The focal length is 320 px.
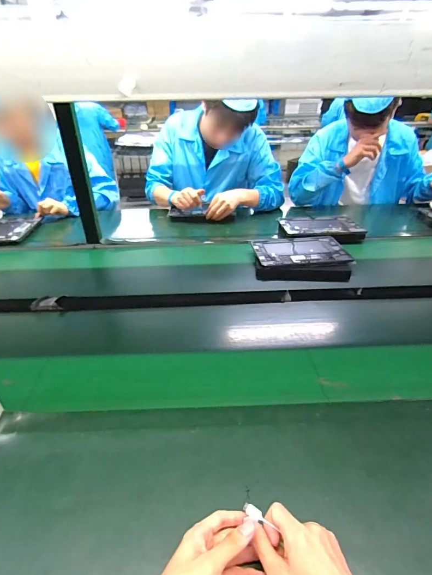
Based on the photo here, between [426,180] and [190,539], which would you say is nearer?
[190,539]

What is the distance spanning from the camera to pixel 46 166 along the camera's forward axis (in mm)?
1303

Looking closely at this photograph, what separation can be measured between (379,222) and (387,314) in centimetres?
76.7

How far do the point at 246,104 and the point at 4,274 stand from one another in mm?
957

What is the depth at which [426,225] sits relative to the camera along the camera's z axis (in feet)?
3.718

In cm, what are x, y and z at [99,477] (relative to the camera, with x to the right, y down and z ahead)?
(-15.6, 25.5, 41.1)

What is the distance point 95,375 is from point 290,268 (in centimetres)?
53.5

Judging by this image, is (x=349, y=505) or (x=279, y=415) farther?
(x=279, y=415)

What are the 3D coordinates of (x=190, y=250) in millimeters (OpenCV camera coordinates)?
(-85, -118, 1071)

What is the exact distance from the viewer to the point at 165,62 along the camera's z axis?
0.283 metres

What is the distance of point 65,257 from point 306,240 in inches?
29.47

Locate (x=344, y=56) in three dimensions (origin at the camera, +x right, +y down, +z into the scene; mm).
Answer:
(104, -187, 286)

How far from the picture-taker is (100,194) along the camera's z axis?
1.342 meters

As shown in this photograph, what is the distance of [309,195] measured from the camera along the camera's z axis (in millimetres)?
1321

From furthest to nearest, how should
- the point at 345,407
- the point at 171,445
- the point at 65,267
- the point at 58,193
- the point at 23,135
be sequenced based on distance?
1. the point at 58,193
2. the point at 23,135
3. the point at 65,267
4. the point at 345,407
5. the point at 171,445

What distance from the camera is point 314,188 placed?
1.285 metres

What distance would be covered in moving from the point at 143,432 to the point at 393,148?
135.9 centimetres

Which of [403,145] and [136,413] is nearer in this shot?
[136,413]

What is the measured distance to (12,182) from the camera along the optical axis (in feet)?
4.495

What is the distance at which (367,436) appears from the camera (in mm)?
461

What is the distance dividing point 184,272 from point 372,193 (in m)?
0.871

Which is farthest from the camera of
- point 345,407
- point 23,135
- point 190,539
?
point 23,135

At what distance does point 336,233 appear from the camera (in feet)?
3.400
